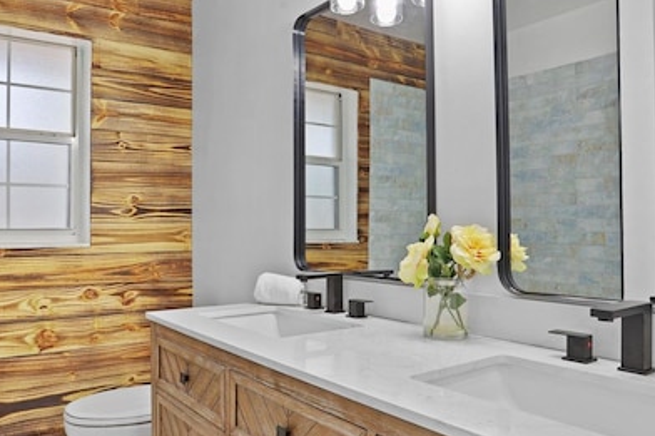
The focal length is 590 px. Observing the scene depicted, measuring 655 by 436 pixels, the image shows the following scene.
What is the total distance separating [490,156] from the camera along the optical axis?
63.9 inches

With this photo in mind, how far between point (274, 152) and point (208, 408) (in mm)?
1177

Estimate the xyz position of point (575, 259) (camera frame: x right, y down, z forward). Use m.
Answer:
(0.57, 0.10, 1.43)

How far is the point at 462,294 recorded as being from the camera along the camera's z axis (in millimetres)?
1608

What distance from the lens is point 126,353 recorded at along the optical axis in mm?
2785

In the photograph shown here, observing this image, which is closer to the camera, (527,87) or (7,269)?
(527,87)

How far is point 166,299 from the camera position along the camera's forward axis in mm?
2935

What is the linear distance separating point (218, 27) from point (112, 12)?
1.70ft

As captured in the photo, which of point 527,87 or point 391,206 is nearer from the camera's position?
point 527,87

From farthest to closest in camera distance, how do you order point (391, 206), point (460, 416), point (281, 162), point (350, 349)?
1. point (281, 162)
2. point (391, 206)
3. point (350, 349)
4. point (460, 416)

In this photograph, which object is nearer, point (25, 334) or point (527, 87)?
point (527, 87)

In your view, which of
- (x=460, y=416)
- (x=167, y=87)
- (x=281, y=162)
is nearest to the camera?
(x=460, y=416)

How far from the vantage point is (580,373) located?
1.21 metres

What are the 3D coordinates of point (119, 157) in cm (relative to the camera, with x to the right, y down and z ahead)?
(-102, -30, 279)

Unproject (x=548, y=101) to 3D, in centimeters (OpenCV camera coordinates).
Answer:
(53, -28, 149)

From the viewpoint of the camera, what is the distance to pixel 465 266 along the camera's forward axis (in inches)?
57.9

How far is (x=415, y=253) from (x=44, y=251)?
6.01 ft

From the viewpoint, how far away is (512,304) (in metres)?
1.53

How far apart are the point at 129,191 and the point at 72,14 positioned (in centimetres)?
87

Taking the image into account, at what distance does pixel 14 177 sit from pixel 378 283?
177 cm

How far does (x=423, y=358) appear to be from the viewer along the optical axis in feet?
4.32

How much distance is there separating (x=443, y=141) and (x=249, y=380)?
0.88 meters

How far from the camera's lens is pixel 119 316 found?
2.77 m
